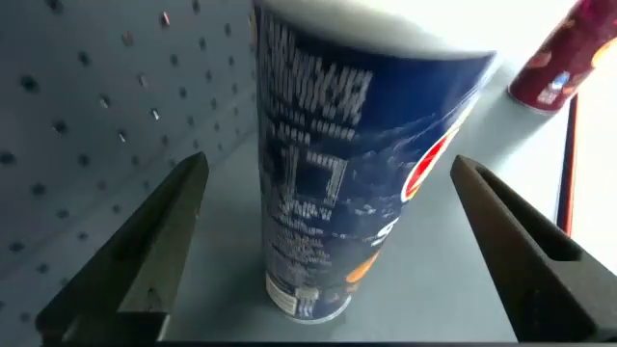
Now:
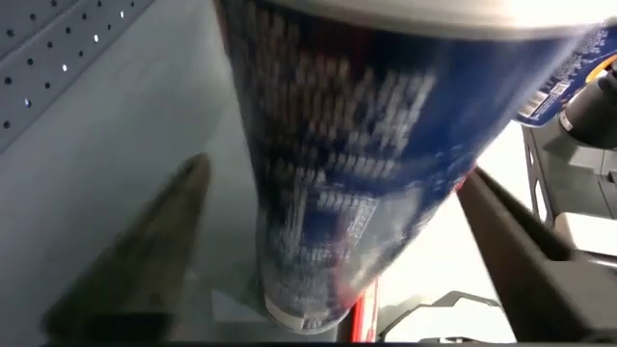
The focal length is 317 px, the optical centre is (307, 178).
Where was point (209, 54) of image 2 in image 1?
hidden
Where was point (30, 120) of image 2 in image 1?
[213, 160]
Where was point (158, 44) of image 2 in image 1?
hidden
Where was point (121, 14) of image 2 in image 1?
hidden
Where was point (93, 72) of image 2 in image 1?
hidden
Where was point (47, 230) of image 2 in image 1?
[211, 285]
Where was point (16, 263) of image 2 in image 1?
[181, 312]
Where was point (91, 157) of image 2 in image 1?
[258, 214]
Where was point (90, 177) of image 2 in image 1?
[255, 237]
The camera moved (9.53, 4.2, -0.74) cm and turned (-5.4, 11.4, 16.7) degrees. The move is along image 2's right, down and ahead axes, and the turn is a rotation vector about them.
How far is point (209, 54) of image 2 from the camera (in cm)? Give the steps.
Same point in image 1: hidden, so can't triangulate
Depth by eye: about 35.4 cm
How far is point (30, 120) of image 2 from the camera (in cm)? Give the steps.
Same point in image 1: (213, 160)
Lens distortion: small
Corrected for the turn = (213, 160) rotated by (5.4, -11.4, -16.7) degrees = (133, 167)
Shift in x = 133 - 30 = 103 px
Pixels from centre = 133 - 307 = -174 px
Depth = (focal length * move right - pixels from centre * move ahead) / shift = (317 * 9.53 - (-174) * (-0.74)) / 103 = (3021.01 - 128.76) / 103 = 2892.25 / 103 = 28.1 cm
